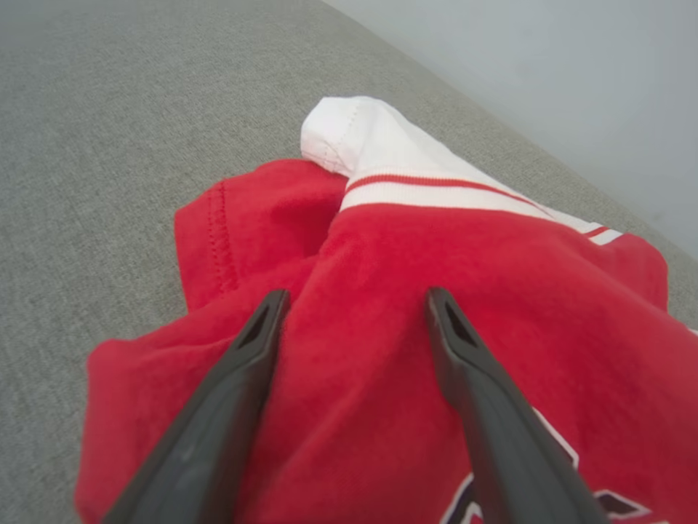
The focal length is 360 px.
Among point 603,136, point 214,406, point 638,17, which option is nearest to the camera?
point 214,406

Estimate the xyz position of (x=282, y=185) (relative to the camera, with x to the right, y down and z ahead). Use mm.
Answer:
(-25, -28, 135)

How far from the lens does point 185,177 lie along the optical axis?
17.1 cm

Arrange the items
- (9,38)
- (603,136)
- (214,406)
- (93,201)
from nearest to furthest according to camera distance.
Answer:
(214,406)
(93,201)
(9,38)
(603,136)

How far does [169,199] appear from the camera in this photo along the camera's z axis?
0.162 metres

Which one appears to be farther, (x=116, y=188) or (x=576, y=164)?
(x=576, y=164)

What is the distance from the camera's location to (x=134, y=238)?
14.9cm

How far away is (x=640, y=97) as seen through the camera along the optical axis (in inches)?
10.74

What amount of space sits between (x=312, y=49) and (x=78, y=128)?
0.570ft

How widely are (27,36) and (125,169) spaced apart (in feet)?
0.469

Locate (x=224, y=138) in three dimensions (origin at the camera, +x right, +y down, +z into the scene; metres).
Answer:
(-0.066, -0.065, 0.190)

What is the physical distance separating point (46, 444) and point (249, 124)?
0.543 ft

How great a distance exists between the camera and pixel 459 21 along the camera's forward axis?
35.0 centimetres

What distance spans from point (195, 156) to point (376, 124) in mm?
97

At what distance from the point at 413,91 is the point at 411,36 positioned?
0.571ft

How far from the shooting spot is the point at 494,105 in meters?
0.364

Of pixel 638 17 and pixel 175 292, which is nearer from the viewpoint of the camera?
pixel 175 292

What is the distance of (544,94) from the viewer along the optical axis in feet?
1.066

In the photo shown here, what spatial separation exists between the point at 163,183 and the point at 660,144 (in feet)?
1.214

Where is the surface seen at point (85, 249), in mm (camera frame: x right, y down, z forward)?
(-104, -5, 143)

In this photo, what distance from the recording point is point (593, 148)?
0.317 meters

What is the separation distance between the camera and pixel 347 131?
0.448ft
